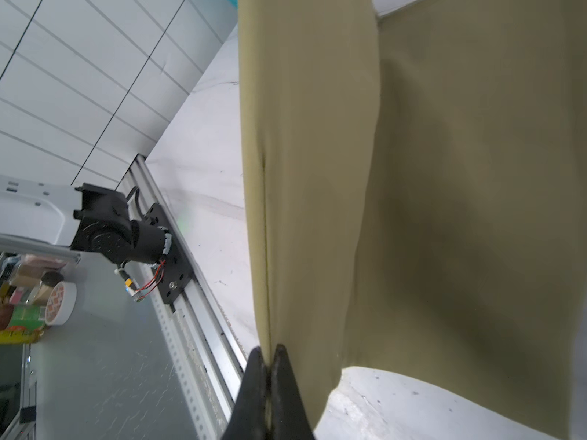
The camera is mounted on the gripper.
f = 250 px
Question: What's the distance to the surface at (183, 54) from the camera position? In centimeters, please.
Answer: around 55.1 cm

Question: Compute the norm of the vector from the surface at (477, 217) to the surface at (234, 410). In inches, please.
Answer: around 9.3 in

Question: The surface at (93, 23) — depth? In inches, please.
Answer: around 17.0 in

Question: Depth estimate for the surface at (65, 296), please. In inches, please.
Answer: around 20.6 in

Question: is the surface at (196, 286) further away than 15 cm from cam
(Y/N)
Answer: Y

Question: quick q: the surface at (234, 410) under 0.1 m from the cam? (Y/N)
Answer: Y

